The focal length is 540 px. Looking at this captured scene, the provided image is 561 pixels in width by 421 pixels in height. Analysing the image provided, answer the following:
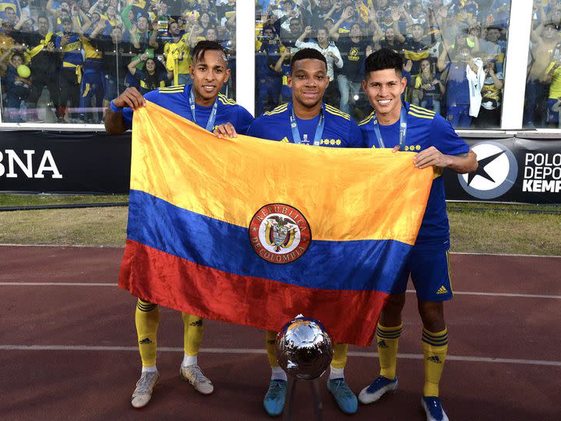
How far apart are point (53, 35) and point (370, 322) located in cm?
1164

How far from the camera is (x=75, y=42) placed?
12124 mm

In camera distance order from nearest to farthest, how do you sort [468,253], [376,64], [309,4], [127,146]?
[376,64]
[468,253]
[127,146]
[309,4]

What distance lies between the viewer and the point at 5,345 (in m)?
4.15

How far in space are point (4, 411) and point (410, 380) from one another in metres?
2.55

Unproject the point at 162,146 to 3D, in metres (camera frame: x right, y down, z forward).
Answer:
(-0.70, -0.38, 3.24)

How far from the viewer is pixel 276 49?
1206cm

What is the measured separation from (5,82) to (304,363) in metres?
12.8

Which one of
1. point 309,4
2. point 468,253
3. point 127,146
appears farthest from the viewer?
point 309,4

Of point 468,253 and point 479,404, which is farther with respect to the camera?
point 468,253

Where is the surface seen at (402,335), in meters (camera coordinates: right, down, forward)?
(1.00, 1.03, 4.44)

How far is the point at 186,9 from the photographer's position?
12.2m

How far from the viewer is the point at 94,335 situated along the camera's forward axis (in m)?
4.38

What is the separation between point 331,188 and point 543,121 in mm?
10500

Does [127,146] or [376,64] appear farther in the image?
[127,146]

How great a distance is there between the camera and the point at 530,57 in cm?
1162

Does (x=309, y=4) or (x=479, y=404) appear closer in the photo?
(x=479, y=404)

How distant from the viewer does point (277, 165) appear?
10.1ft

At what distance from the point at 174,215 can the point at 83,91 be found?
10.2 m

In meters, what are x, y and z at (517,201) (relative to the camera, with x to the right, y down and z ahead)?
(4.21, -0.15, 9.57)

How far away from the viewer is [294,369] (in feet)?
5.26

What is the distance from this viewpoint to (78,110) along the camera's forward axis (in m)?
12.2

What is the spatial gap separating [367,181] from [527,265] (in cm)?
435
